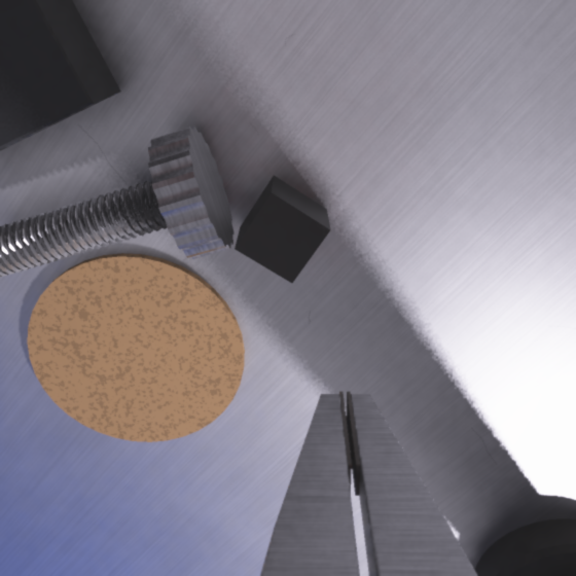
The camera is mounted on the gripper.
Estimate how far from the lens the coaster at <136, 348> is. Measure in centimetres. 27.5 centimetres
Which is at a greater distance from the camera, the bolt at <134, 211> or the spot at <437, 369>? the spot at <437, 369>
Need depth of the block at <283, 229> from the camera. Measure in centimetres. 22.5 centimetres
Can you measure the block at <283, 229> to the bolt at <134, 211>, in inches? 2.2 inches
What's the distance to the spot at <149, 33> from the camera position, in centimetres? 22.1 centimetres
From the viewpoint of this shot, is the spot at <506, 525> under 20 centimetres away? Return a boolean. false
